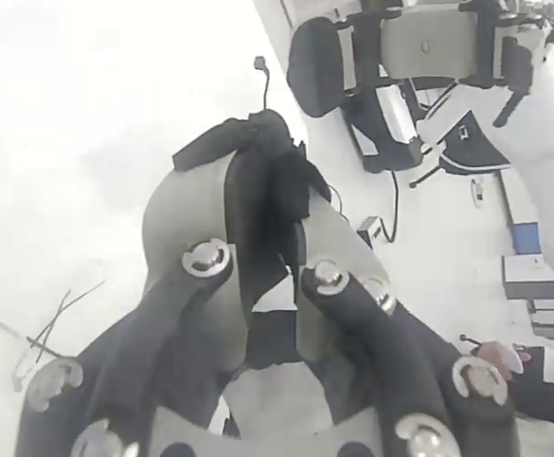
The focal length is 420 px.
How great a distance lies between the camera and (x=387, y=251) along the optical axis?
2.66 meters

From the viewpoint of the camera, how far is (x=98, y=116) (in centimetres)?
36.0

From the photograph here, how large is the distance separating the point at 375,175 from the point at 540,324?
11.171 feet

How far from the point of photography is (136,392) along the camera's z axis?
0.237ft

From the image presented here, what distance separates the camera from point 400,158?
243.0cm

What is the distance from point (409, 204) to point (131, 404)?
318.2 cm

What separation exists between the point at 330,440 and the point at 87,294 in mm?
318

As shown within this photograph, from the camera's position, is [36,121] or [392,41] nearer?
[392,41]

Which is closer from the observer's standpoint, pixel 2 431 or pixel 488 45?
pixel 488 45

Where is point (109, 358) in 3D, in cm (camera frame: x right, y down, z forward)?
(-3.0, 2.2, 7.9)

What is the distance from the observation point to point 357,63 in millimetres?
253

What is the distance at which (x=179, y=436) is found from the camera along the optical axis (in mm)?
70

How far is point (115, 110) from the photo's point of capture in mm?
375

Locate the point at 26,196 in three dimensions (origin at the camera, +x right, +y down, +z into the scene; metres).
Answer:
(-0.183, -0.027, 0.309)

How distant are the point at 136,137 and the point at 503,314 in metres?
5.46

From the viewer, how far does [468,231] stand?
4.38m

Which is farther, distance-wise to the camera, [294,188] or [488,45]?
[488,45]
